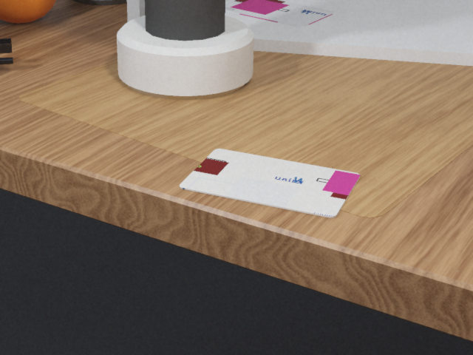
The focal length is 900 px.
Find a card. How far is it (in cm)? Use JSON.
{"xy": [273, 182], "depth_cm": 48.5}
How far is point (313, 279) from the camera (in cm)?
44.2
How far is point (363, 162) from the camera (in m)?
0.512
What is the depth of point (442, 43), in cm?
68.1
